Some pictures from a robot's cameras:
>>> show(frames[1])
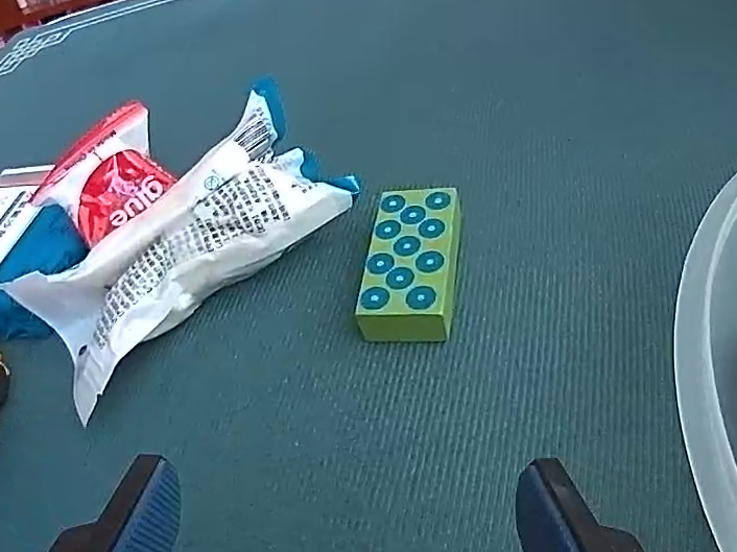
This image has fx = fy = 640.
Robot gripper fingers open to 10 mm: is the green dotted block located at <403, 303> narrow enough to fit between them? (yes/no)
No
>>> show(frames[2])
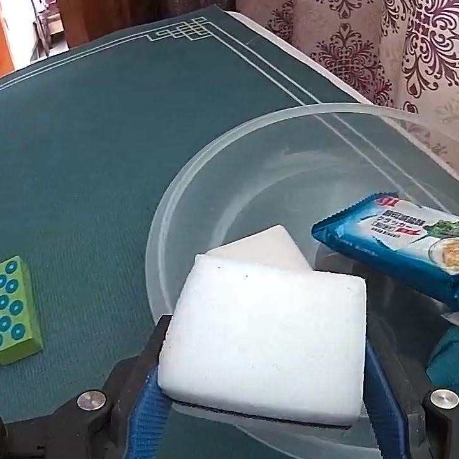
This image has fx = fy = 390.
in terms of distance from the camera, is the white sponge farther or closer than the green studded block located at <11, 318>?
Closer
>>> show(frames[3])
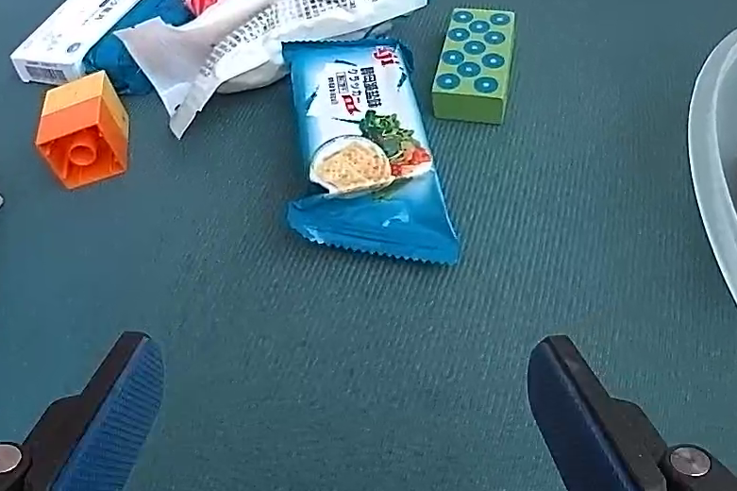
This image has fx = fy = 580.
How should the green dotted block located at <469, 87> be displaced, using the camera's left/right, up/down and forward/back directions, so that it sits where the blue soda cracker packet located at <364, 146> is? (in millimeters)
42 mm left, 25 mm down, 20 mm back
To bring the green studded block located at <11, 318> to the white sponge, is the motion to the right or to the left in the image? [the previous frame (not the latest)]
Right
